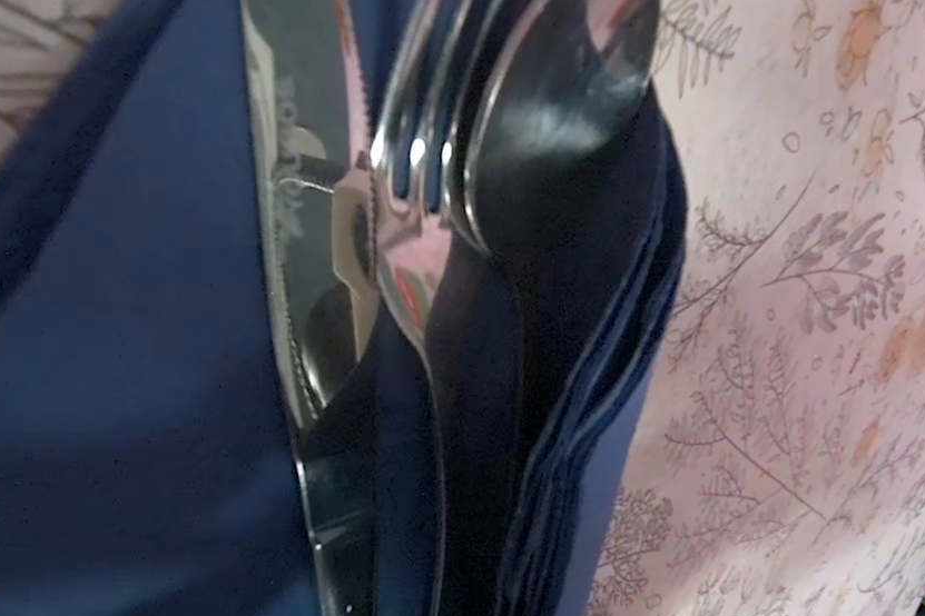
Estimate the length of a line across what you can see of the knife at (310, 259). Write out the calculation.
True size ≈ 1.5 cm
Edge pixels: (265, 264), (373, 254)
Size in pixels = √((373 - 265)² + (264 - 254)²) = 108 px
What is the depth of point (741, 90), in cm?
15.8
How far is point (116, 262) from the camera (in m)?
0.08
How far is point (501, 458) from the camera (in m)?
0.13
